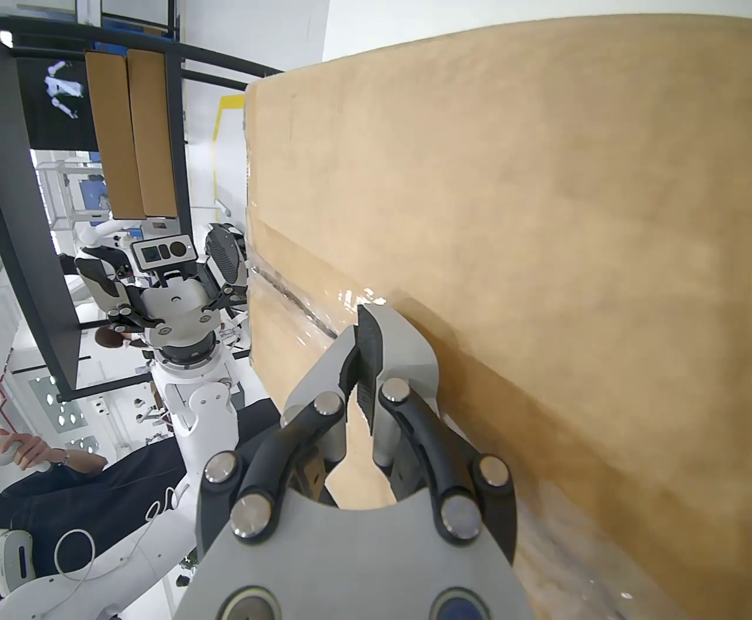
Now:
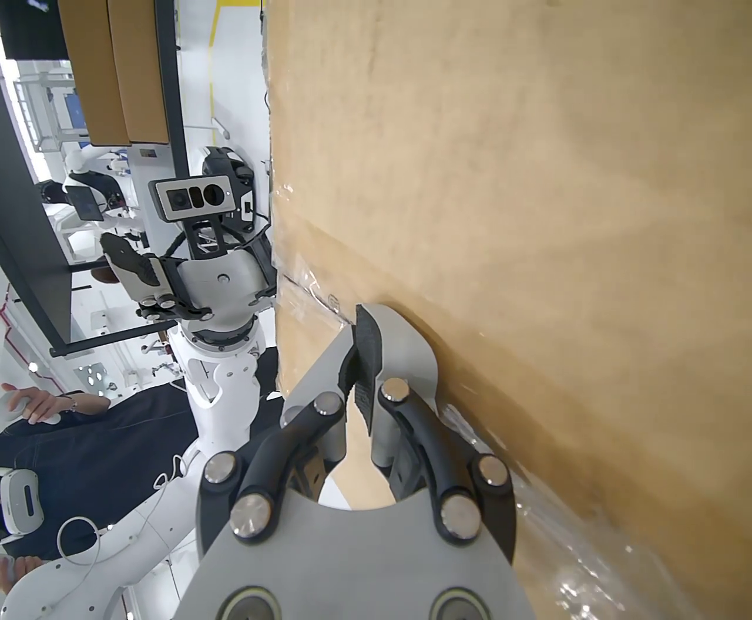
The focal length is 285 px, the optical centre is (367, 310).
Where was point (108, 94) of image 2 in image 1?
[131, 179]
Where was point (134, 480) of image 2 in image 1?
[125, 528]
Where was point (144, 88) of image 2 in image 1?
[159, 175]
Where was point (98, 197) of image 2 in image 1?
[107, 269]
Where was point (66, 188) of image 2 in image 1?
[78, 261]
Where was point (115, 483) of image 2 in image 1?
[106, 531]
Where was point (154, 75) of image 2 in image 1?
[167, 165]
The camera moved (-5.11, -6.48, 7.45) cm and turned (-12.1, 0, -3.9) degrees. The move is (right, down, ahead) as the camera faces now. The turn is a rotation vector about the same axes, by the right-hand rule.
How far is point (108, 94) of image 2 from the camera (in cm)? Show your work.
In image 1: (131, 179)
Lens distortion: too large to triangulate
Depth by eye ~ 38.2 cm
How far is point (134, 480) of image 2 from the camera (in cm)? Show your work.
In image 1: (125, 528)
Lens distortion: too large to triangulate
Depth by eye ~ 62.3 cm
